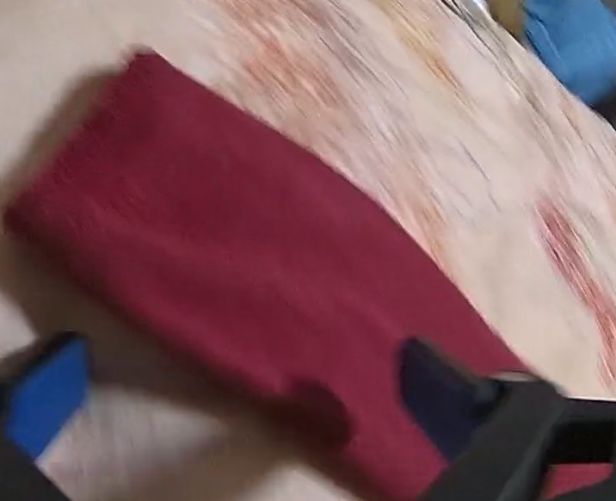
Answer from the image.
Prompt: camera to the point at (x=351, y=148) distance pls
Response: About 241 millimetres from the camera.

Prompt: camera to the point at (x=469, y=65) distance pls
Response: About 515 millimetres from the camera.

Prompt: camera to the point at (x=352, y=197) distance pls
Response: About 197 millimetres from the camera.

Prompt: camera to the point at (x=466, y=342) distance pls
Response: About 210 millimetres from the camera.

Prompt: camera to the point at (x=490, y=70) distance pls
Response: About 577 millimetres from the camera.

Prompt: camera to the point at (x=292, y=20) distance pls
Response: About 260 millimetres from the camera.

